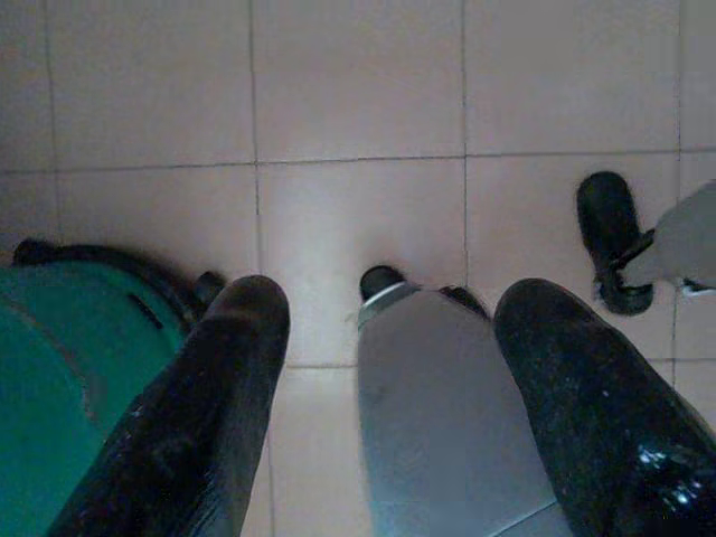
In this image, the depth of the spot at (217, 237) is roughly 63.0 centimeters.
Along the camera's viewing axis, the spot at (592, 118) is 59.3 centimeters out.
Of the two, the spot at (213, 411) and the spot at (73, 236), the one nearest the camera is the spot at (213, 411).
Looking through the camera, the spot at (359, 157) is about 61.3 centimeters away.
